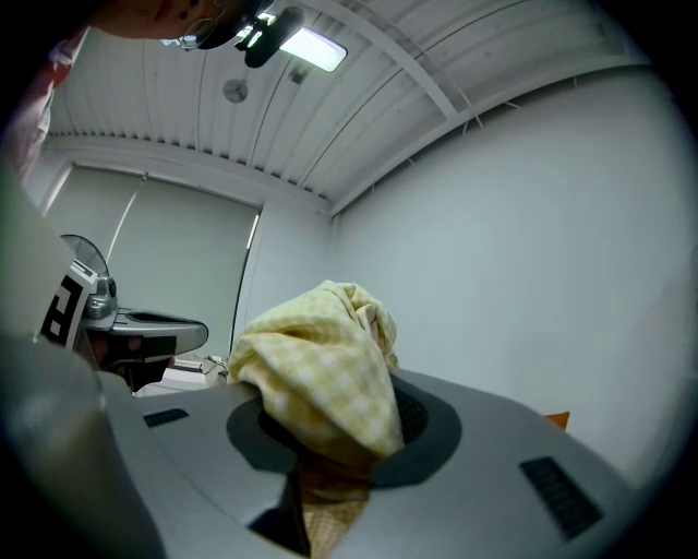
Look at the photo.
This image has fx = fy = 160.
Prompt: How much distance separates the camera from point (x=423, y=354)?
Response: 96.4 centimeters

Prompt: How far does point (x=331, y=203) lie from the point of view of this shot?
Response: 210.2 centimeters

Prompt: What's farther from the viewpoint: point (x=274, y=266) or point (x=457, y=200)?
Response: point (x=274, y=266)

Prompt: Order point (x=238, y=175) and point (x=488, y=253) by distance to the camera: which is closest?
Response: point (x=488, y=253)

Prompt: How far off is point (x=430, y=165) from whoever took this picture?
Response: 112.0 centimeters

